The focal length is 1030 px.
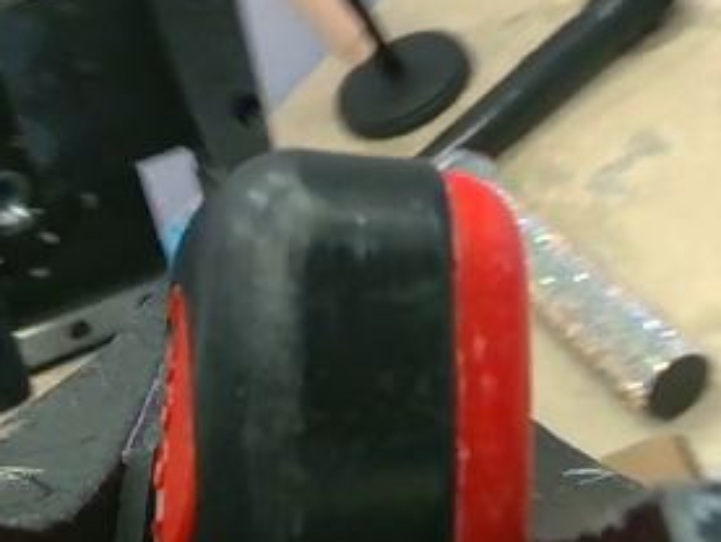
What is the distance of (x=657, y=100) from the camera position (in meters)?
0.660

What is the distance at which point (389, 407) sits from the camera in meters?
0.062

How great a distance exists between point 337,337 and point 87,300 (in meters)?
0.223

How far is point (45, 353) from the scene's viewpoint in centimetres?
26.8

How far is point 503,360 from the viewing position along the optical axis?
0.214ft

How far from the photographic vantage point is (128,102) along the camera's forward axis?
253 mm

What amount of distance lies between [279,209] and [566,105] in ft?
2.165

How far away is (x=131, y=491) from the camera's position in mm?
73

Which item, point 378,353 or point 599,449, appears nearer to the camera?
point 378,353

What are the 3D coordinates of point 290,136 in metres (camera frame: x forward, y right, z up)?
(0.840, -0.059, 0.111)

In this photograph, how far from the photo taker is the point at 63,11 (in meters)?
0.241

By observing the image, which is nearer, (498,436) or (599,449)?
(498,436)

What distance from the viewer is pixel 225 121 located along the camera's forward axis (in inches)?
9.47

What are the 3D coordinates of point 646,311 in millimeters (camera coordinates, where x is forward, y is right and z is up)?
(511, 138, -19)

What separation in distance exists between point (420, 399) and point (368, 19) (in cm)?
71.3

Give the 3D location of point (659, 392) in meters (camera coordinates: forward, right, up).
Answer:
(0.489, 0.137, -0.055)

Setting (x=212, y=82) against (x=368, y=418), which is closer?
(x=368, y=418)

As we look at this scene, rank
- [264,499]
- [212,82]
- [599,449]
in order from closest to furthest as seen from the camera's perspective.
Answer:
[264,499], [212,82], [599,449]

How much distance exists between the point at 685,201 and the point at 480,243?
0.556 metres

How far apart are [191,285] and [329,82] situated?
819 mm

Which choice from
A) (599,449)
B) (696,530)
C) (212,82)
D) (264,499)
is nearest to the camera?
(696,530)

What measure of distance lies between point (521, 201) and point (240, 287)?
0.605 m

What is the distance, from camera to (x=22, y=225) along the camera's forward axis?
261 millimetres
